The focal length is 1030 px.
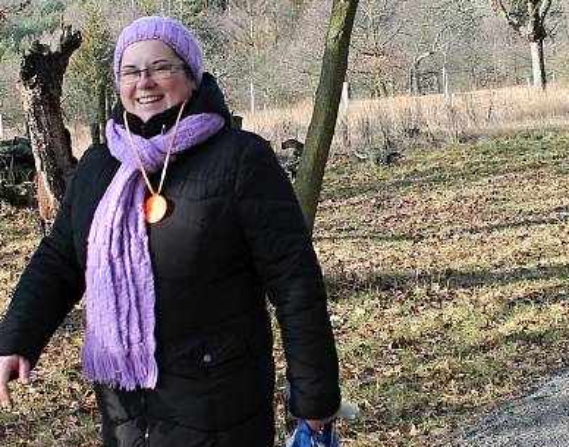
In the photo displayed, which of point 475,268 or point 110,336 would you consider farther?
point 475,268

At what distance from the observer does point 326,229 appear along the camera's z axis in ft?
50.2

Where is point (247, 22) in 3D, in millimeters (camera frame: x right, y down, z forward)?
(-2317, -12453, 65839)

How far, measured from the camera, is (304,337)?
3007 mm

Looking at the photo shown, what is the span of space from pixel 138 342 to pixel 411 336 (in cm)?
573

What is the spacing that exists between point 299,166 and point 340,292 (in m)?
1.40

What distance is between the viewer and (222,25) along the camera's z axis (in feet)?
209

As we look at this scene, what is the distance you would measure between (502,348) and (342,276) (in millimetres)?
3401

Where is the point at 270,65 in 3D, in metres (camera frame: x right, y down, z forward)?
(-0.75, -8.60, 57.47)

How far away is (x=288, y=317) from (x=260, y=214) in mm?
311

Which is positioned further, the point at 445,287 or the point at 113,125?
the point at 445,287

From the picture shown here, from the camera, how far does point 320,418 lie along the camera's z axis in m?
3.05

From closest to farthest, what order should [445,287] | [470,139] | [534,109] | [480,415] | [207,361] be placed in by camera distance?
1. [207,361]
2. [480,415]
3. [445,287]
4. [470,139]
5. [534,109]

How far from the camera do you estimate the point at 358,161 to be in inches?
918

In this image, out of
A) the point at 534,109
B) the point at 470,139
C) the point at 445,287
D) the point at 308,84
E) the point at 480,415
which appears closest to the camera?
the point at 480,415

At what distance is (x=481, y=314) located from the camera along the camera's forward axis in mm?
9030

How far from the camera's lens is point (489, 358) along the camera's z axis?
763 cm

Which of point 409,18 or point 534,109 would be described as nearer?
point 534,109

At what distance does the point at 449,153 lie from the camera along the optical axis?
77.1 feet

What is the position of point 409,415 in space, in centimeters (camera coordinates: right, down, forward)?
(80, 122, 649)

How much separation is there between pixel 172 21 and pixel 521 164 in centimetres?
1886

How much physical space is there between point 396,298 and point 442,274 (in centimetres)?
113

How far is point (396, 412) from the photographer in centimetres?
655
